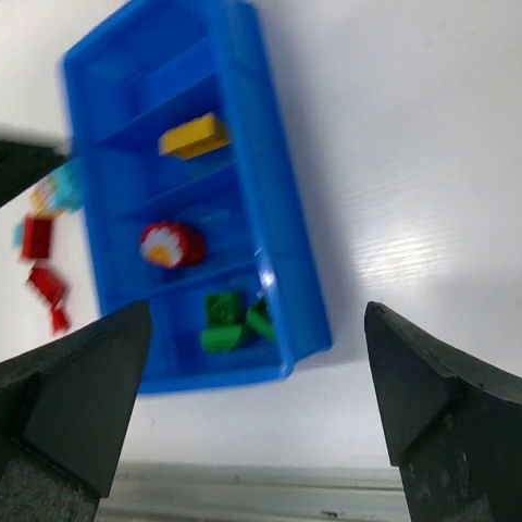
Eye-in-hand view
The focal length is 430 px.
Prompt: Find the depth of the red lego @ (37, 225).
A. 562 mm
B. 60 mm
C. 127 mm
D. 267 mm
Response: A

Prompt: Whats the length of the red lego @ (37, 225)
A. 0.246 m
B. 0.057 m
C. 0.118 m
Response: B

